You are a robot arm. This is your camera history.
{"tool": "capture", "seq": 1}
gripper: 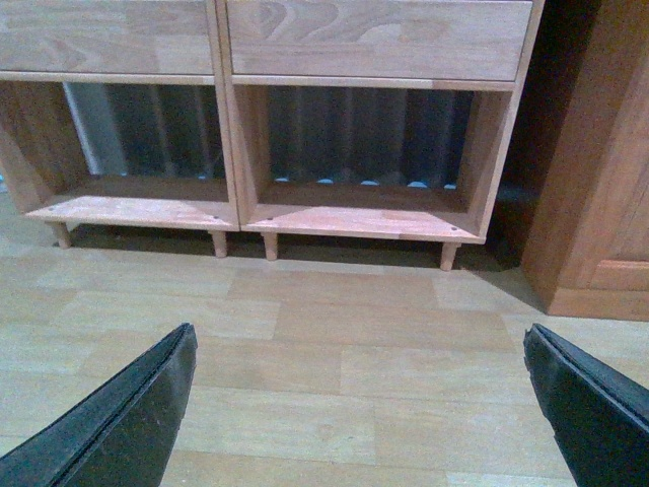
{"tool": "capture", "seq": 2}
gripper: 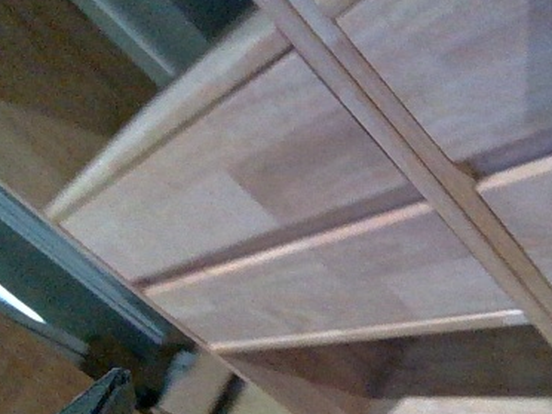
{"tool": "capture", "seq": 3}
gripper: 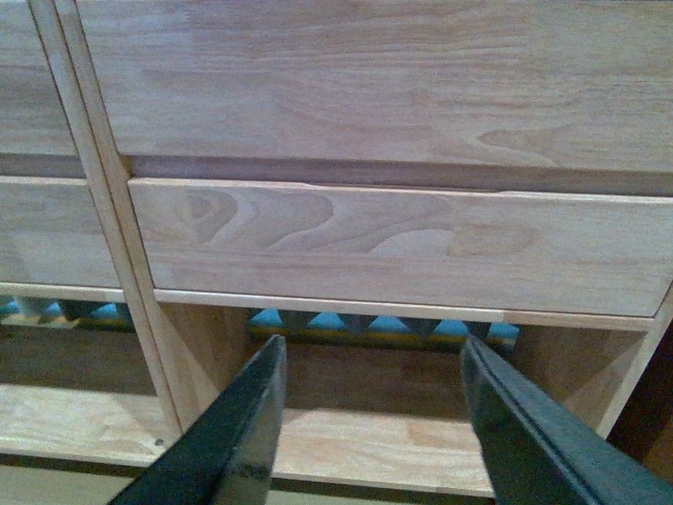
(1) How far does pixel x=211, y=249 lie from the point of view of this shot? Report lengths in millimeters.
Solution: 454 mm
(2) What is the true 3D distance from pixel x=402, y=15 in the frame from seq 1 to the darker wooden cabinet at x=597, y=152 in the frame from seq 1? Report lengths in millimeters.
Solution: 431 mm
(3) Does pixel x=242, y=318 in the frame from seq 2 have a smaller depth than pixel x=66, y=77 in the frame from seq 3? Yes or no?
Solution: No
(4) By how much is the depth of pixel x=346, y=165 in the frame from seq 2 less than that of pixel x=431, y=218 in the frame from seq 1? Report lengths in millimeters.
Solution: 565 mm
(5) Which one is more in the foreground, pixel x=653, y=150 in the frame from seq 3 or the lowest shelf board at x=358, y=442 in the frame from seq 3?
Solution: Pixel x=653, y=150 in the frame from seq 3
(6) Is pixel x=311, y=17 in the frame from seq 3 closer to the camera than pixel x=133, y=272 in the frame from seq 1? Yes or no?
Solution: Yes
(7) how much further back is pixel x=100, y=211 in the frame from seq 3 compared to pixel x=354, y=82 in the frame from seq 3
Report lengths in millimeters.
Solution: 94 mm
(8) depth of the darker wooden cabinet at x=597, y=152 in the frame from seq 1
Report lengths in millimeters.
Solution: 726 mm
